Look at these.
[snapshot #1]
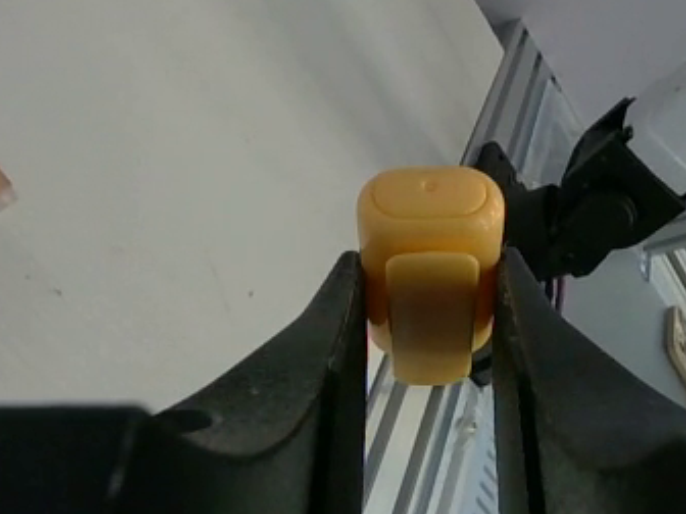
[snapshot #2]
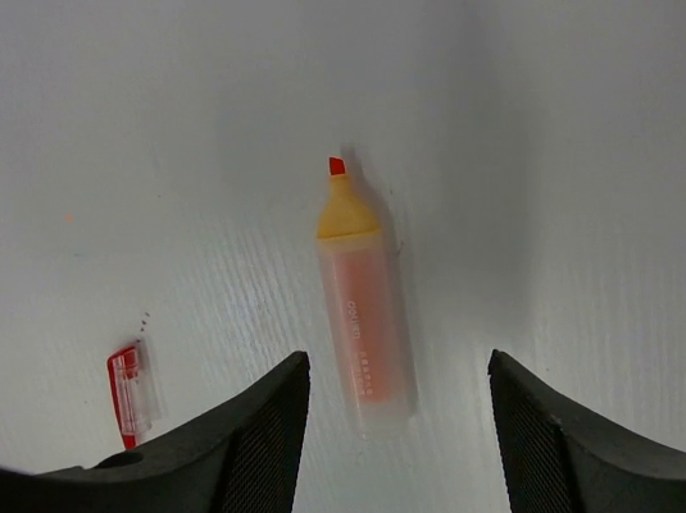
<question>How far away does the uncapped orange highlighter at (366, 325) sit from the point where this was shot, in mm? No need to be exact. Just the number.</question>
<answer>187</answer>
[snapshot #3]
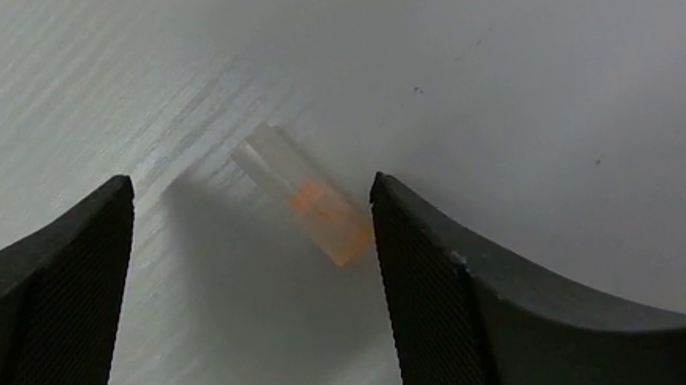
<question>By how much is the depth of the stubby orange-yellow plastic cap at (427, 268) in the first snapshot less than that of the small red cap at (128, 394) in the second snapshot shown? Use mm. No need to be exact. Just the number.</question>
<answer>74</answer>
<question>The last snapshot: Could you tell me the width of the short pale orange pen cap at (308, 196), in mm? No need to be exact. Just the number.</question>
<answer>13</answer>
